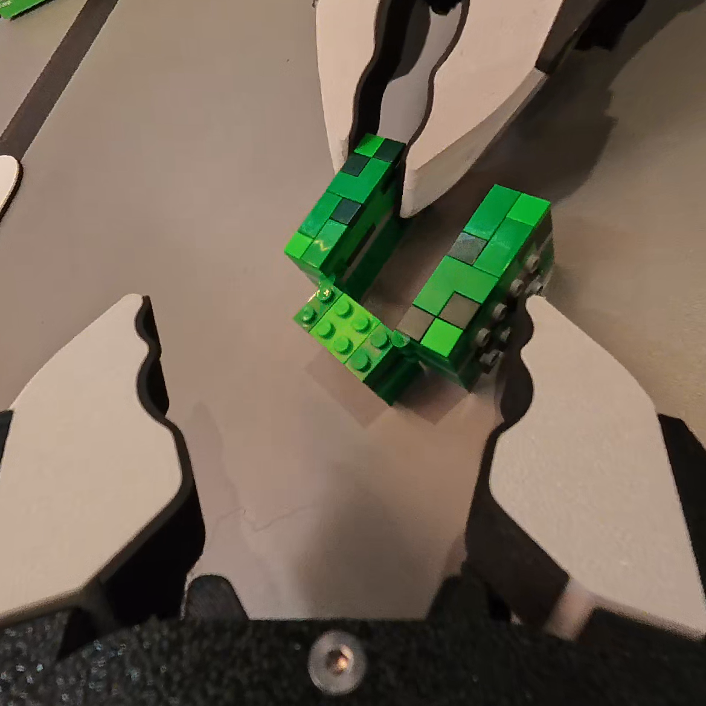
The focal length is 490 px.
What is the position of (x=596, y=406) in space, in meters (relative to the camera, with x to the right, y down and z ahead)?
(0.043, 0.009, 0.090)

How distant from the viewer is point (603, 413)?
3.49 inches

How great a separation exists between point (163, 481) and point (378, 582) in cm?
8.8

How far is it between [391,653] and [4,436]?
6.9cm

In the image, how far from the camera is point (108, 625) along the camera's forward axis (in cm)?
6.4

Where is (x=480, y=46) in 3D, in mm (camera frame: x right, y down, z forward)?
(32, -79, 122)

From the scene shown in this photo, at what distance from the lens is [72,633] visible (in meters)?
0.058

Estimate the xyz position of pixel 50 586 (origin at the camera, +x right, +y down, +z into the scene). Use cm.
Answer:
(-3.7, 2.8, 6.0)

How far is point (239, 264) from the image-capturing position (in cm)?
20.1

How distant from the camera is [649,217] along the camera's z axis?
0.144 metres

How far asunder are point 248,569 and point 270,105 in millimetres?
204

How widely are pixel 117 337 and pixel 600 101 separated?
0.551 feet

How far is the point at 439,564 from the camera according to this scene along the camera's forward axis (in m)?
0.136

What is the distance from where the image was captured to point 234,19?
27.0 cm

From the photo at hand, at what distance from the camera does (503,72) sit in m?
0.122

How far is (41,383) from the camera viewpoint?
0.089 meters

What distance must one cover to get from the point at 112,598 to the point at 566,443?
71mm
